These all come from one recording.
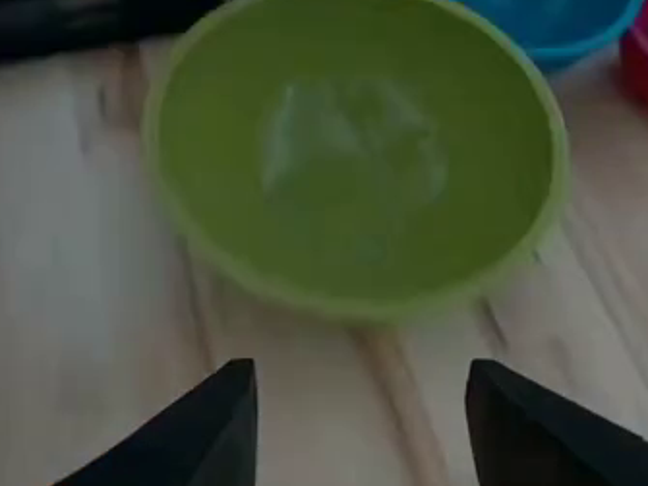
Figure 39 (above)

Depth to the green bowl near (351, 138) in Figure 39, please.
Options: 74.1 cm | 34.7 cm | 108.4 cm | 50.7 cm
34.7 cm

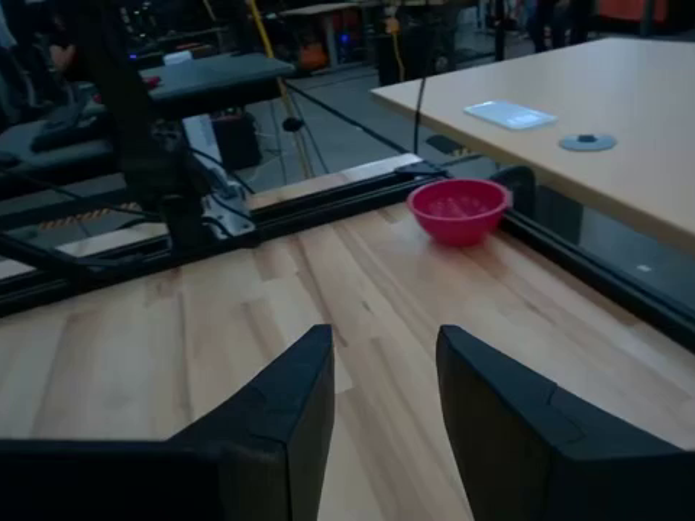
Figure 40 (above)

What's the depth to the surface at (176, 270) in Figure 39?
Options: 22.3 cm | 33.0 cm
33.0 cm

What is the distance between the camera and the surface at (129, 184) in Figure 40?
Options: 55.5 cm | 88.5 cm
55.5 cm

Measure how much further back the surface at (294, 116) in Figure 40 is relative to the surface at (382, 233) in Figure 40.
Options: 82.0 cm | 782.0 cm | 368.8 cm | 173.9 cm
82.0 cm

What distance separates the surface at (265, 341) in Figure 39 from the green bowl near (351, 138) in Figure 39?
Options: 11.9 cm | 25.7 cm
11.9 cm

